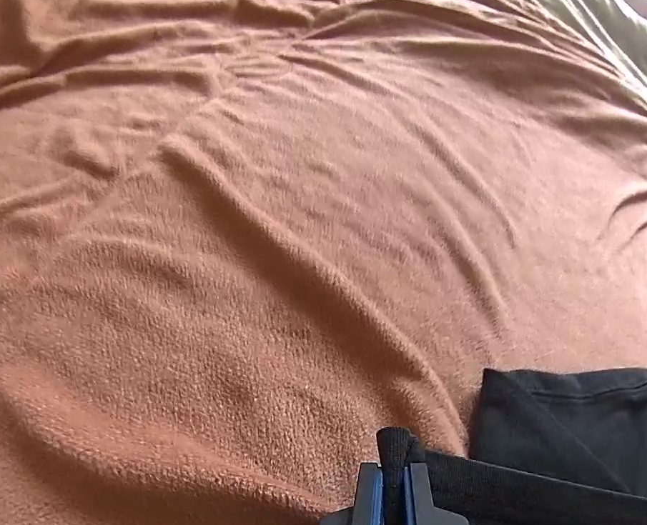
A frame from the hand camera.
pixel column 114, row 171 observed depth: 21.3 centimetres.
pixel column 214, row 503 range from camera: 11.5 centimetres.
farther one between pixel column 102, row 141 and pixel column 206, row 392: Pixel column 102, row 141.
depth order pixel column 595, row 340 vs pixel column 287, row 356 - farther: Pixel column 595, row 340.
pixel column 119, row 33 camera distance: 29.1 centimetres.
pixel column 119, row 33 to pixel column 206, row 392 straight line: 30.2 centimetres.
